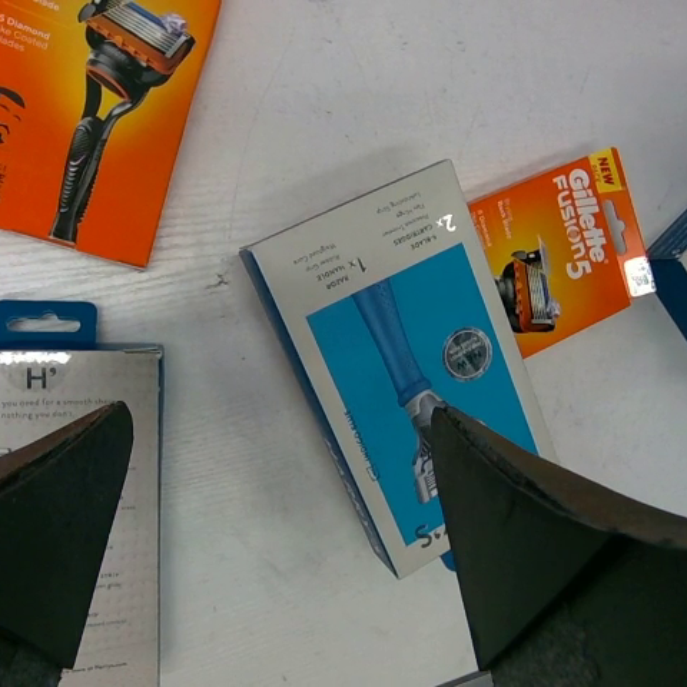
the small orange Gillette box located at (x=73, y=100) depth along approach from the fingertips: 0.177 metres
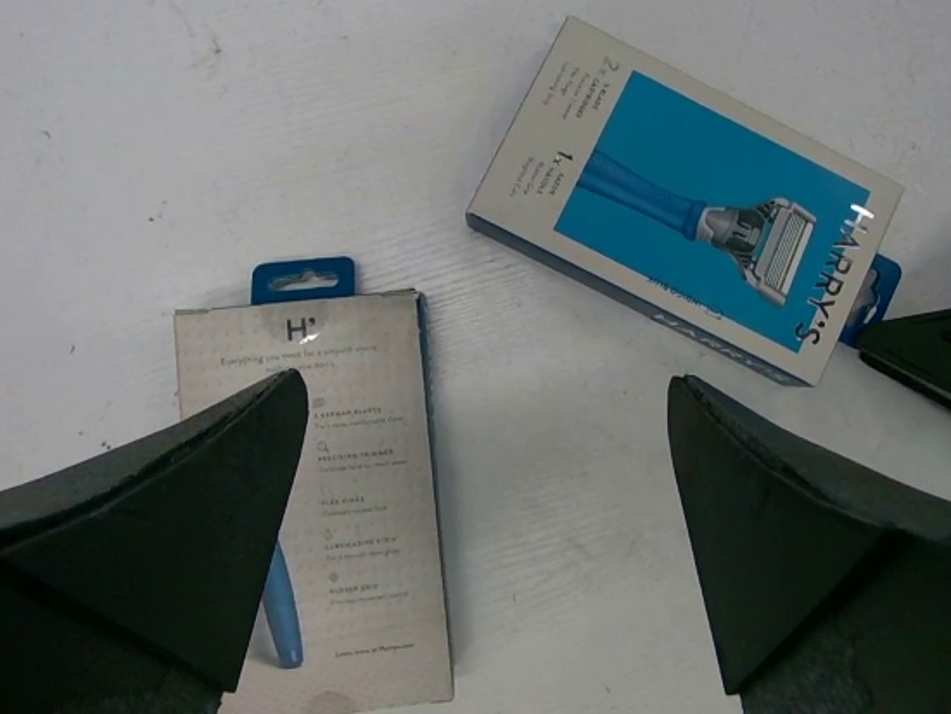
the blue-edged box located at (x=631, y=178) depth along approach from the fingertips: 0.175 metres
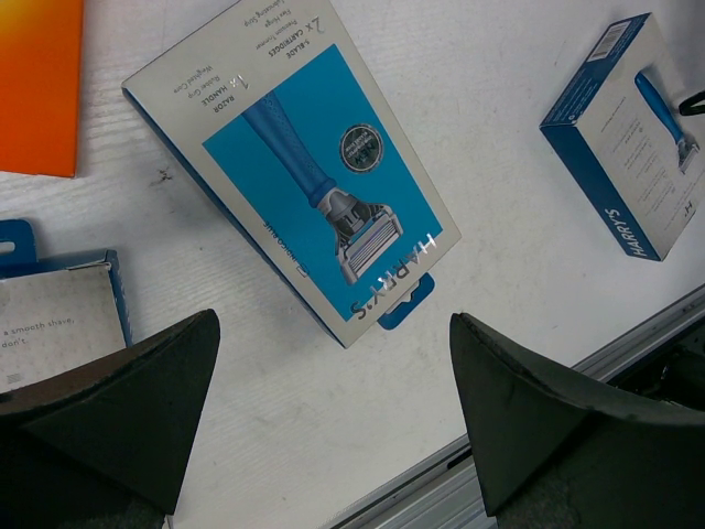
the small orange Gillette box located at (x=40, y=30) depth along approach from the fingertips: 0.114 metres
